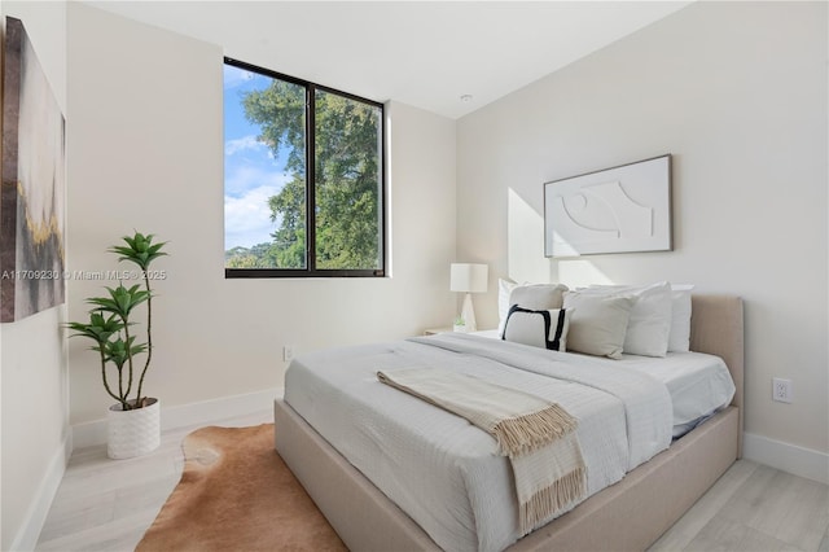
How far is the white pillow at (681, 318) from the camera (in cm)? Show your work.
Edges: (682, 284), (679, 352)
Real span ~ 38.7 cm
Apparent span = sqrt((682 - 679)**2 + (352 - 284)**2) = 68 px
Focal length ~ 400 px
Distance from the camera = focal length * real span / apparent span = 400 * 38.7 / 68 = 227.6 cm
